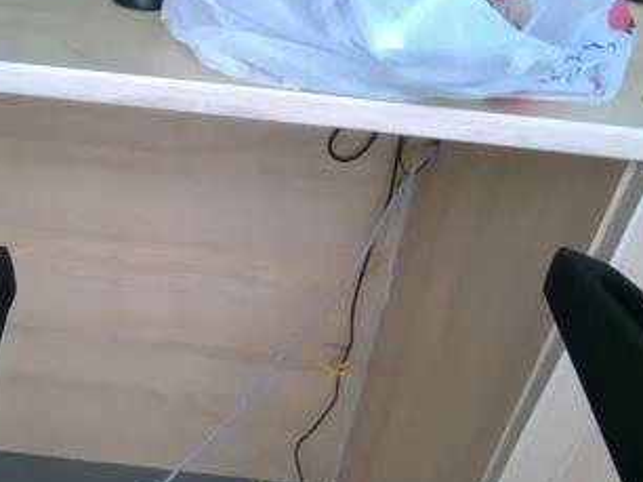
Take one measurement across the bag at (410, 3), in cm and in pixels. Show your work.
Real size ≈ 30.1 cm
Opposite edges: (164, 3), (625, 3)
Size in pixels = 625 - 164 = 461 px
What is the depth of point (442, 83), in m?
0.317
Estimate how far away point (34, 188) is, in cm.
96.0
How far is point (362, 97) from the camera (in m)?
0.375
